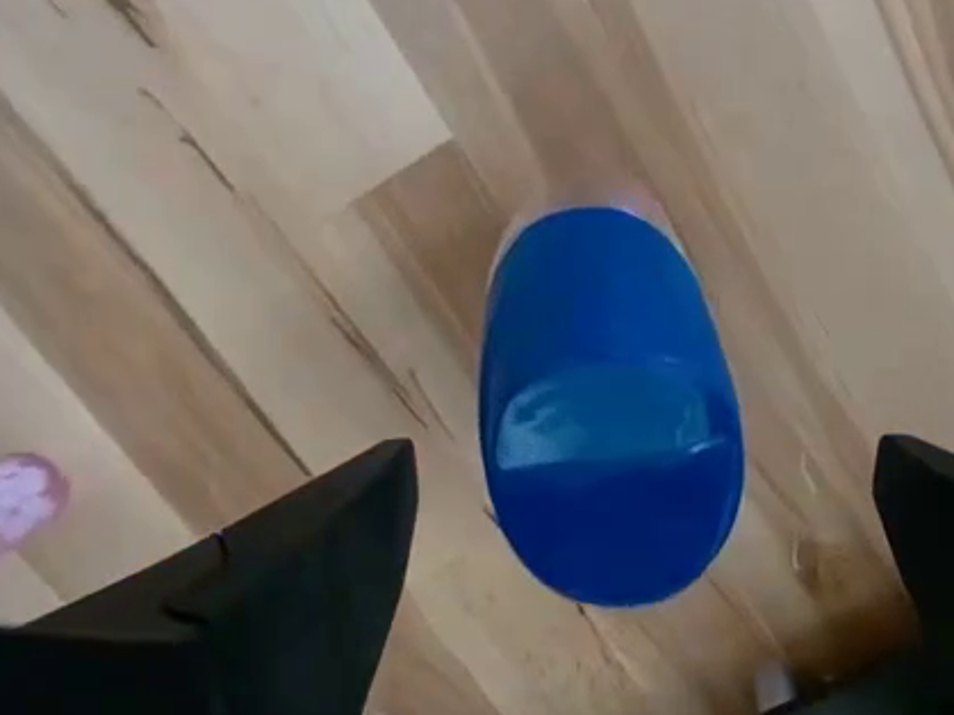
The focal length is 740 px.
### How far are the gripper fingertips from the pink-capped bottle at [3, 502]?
approx. 22.3 centimeters

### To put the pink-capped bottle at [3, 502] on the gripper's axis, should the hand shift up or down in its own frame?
down

